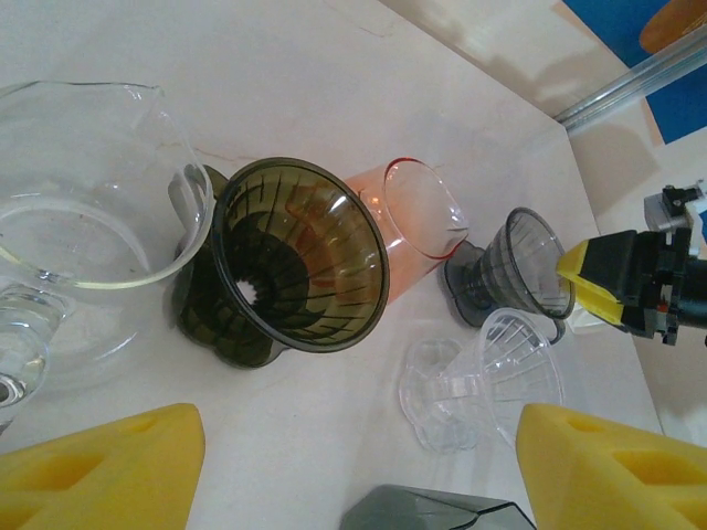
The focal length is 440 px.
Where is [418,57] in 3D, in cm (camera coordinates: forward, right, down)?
(53.7, 7.9, -25.6)

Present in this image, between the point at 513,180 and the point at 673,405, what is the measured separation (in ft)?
1.463

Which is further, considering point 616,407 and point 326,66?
point 616,407

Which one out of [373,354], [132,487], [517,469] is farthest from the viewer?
[517,469]

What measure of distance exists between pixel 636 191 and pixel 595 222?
0.088 meters

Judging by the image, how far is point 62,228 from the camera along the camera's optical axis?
22.7 cm

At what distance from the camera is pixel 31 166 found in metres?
0.227

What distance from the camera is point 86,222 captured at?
0.236 metres

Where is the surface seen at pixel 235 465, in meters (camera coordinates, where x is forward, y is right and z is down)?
(0.244, -0.067, 0.113)

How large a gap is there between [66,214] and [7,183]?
29 mm

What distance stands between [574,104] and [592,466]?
35.07 inches

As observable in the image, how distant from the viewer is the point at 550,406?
0.286 ft

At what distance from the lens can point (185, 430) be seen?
85 millimetres

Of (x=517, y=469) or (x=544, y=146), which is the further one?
(x=544, y=146)

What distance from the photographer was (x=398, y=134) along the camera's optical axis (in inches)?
17.87

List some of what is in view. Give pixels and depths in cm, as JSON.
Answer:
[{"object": "dark dripper", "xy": [299, 260], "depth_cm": 27.6}]

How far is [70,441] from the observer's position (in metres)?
0.074

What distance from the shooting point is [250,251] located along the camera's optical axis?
0.878ft
